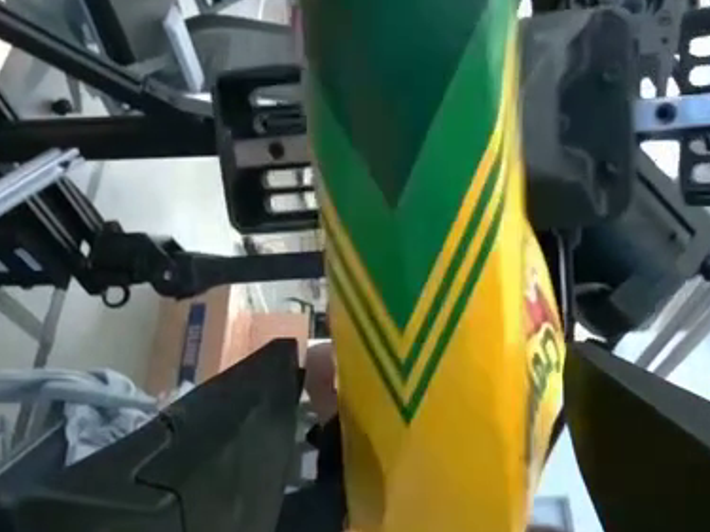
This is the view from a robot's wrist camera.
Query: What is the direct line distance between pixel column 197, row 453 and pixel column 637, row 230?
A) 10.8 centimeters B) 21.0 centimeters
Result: B)
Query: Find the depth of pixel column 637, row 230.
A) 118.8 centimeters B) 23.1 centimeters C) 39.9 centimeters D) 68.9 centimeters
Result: B)
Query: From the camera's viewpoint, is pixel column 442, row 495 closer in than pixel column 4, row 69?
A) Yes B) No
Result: A)
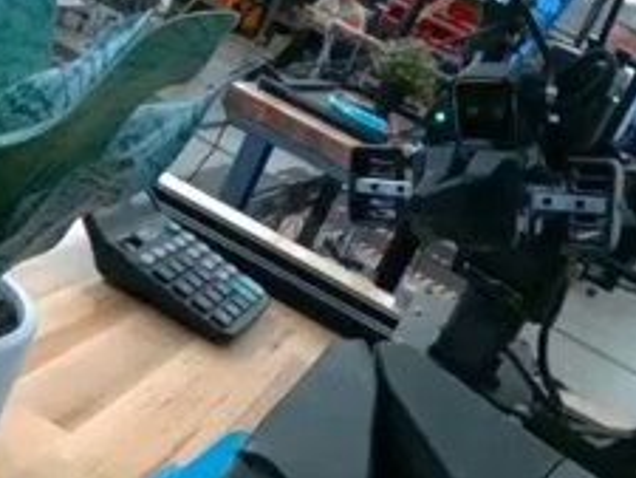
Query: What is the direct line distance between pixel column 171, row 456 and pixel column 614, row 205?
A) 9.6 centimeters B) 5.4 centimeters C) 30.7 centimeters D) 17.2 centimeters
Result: C)
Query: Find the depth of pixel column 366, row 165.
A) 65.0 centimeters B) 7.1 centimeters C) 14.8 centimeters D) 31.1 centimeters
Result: A)
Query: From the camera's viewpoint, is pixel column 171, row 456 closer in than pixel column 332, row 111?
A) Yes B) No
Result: A)
